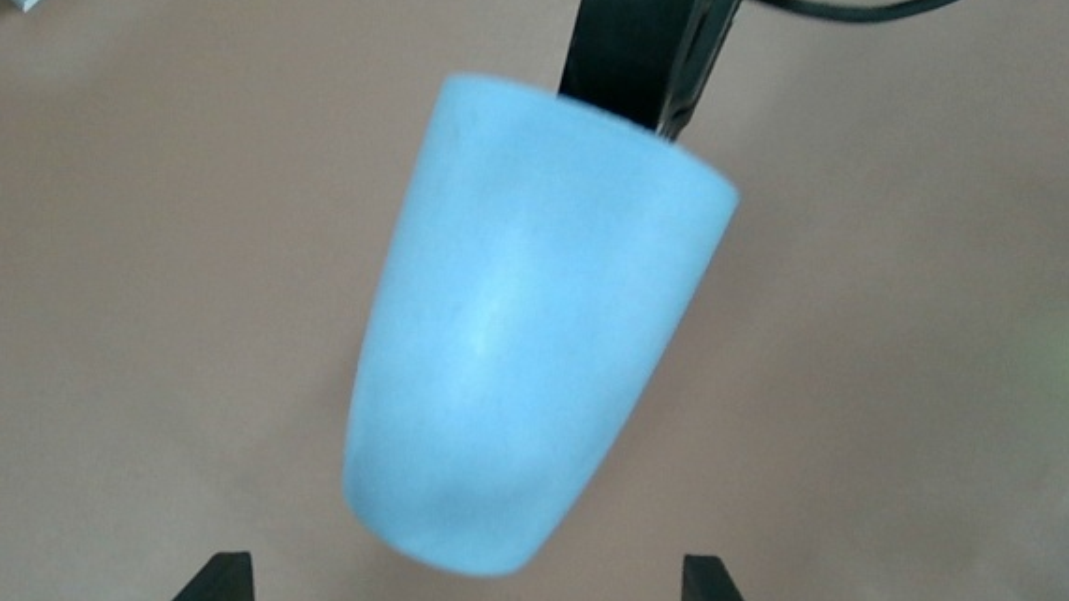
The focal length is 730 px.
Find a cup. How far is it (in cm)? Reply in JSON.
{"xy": [558, 231], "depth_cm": 17.7}
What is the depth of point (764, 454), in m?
0.631
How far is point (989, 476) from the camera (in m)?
0.643
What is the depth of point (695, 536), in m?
0.622
